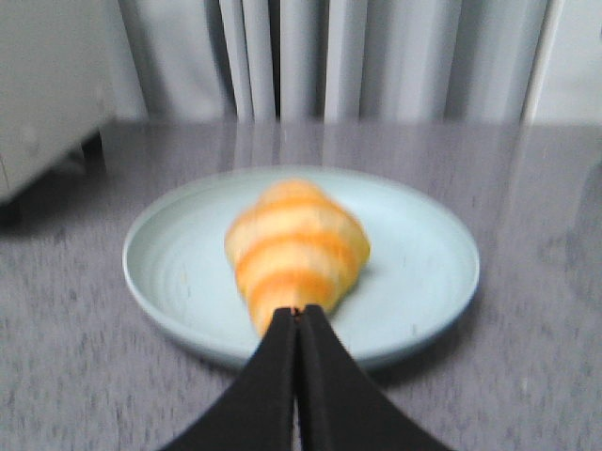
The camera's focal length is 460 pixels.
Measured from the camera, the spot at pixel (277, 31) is 21.9 inches away.
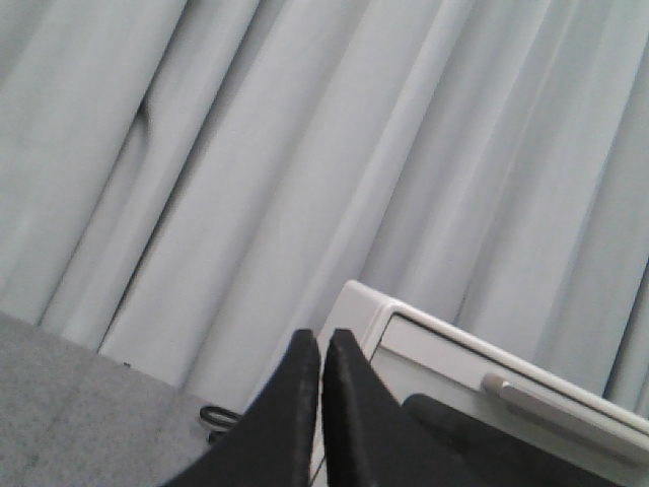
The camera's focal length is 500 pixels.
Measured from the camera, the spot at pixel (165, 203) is 24.1 inches away.
